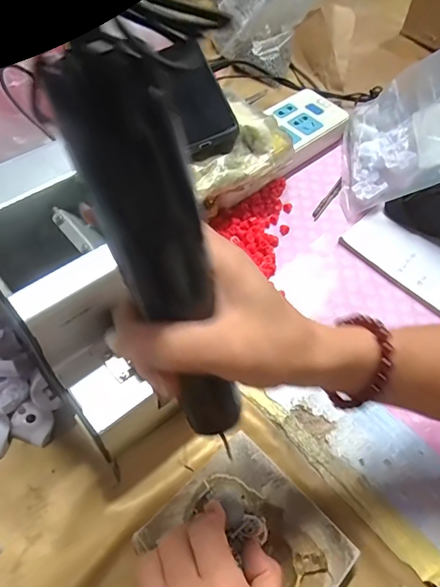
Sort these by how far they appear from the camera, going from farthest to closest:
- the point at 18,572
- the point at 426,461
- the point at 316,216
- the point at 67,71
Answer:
the point at 316,216, the point at 426,461, the point at 18,572, the point at 67,71

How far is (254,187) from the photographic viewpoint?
1.583 feet

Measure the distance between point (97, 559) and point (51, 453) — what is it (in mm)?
85

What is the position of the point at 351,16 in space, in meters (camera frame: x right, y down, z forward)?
(0.203, -0.427, 0.687)

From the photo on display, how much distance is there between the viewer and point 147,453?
35.2 centimetres

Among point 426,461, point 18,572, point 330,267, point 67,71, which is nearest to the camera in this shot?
point 67,71

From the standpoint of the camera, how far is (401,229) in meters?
0.517

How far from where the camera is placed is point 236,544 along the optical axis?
288 mm

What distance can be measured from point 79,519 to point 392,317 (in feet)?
1.092

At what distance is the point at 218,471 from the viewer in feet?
1.071

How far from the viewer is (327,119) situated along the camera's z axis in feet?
1.910

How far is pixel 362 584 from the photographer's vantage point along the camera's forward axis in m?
0.317

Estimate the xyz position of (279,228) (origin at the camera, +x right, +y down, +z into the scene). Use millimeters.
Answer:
(67, -73, 500)

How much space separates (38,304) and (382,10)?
999mm

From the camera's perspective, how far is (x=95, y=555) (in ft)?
1.025

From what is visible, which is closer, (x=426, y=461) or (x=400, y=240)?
(x=426, y=461)

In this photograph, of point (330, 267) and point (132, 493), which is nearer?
point (132, 493)

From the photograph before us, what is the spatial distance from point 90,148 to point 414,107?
1.713ft

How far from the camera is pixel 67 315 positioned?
268mm

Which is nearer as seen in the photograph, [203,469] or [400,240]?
[203,469]

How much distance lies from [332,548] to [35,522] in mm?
210

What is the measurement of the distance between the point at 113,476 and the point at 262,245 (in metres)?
0.265

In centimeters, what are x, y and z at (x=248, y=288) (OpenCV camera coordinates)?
(1.3, -0.2, 20.2)
